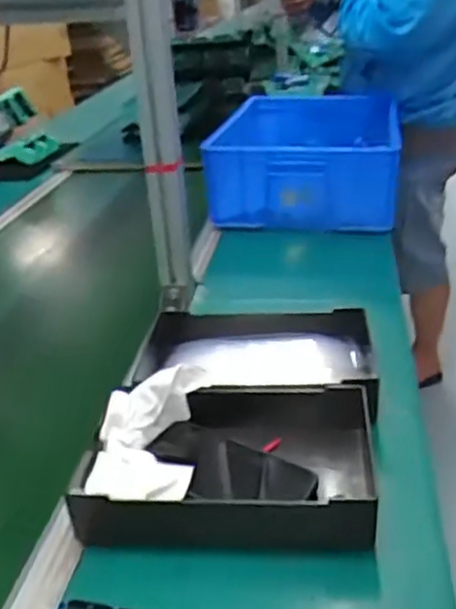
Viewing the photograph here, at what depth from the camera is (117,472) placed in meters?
0.60

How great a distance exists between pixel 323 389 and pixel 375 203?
572mm

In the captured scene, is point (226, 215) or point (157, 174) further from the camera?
point (226, 215)

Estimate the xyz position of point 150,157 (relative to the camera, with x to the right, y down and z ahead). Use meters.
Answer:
(-0.105, -0.200, 0.919)

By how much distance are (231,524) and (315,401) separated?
0.17m

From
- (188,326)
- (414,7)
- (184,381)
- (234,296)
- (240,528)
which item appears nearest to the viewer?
(240,528)

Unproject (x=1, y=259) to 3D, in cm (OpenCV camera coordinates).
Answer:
(-49.4, -9.8, 148.8)

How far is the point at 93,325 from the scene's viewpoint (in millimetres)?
1454

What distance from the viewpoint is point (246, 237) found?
1227mm

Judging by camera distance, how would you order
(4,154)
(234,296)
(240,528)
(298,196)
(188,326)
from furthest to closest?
(4,154) > (298,196) > (234,296) > (188,326) > (240,528)

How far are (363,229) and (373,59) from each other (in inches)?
20.19

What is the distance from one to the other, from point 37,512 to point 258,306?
40.3 centimetres

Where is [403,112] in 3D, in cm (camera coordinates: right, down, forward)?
(41.3, -45.4, 155.7)

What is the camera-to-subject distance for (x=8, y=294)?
4.771 feet

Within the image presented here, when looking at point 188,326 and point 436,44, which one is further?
point 436,44

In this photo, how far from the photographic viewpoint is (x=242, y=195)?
1.19m

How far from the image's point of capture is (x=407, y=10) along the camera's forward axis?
137.6 centimetres

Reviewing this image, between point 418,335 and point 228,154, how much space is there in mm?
962

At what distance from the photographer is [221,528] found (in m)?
0.55

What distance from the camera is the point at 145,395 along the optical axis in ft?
2.16

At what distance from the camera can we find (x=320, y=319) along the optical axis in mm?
810

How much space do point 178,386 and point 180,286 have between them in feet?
0.95

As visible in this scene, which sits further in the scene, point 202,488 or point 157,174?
point 157,174
